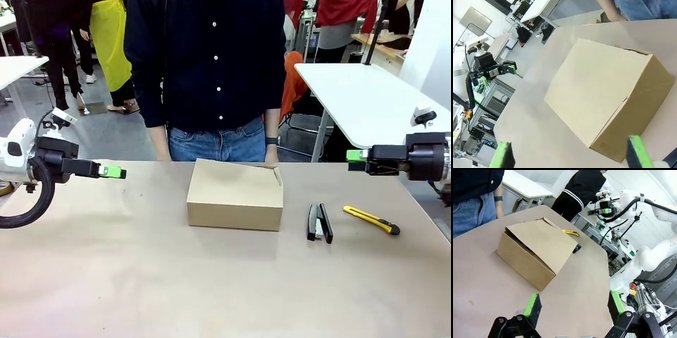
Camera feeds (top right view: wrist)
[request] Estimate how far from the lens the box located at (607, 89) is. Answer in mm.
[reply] 374 mm
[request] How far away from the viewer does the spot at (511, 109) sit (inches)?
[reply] 37.4 in
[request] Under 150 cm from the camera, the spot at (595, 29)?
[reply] yep
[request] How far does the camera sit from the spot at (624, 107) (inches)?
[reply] 13.1 in
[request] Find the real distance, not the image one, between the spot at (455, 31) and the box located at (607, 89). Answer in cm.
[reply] 580.6 cm
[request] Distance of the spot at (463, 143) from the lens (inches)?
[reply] 87.4 in
